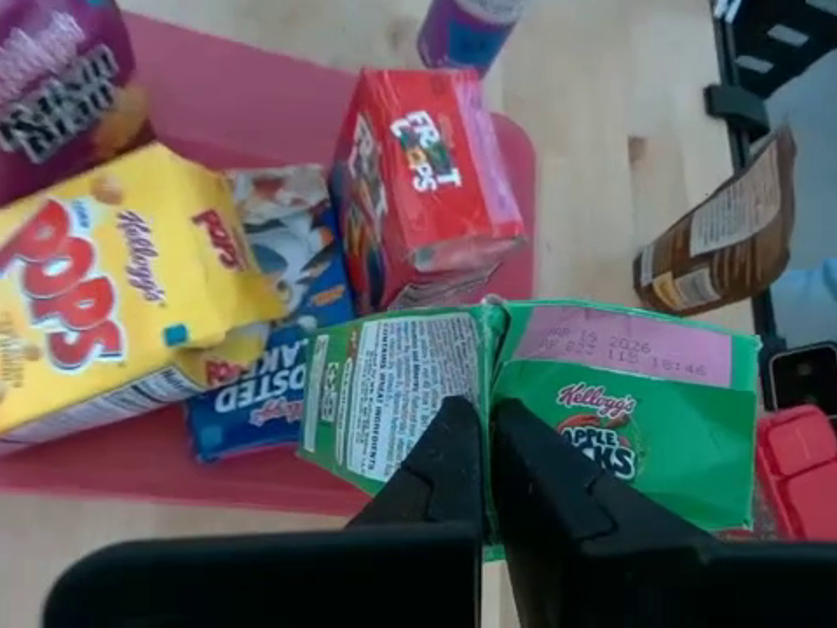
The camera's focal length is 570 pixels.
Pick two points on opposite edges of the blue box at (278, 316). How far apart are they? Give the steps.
Physical size: about 12.6 cm
Opposite edges: (252, 450), (308, 166)
Size in the image = sqrt((308 - 252)^2 + (450 - 166)^2) = 289 px
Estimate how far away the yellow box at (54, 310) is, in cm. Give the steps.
Physical size: about 8.0 cm
Opposite edges: (10, 204), (101, 423)
Size in the image = sqrt((101 - 10)^2 + (423 - 204)^2) = 237 px
Depth = focal length * physical size / size in the image = 570 * 8.0 / 237 = 19.2 cm
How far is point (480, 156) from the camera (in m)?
0.19
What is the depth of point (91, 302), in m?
0.18
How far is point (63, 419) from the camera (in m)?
0.19
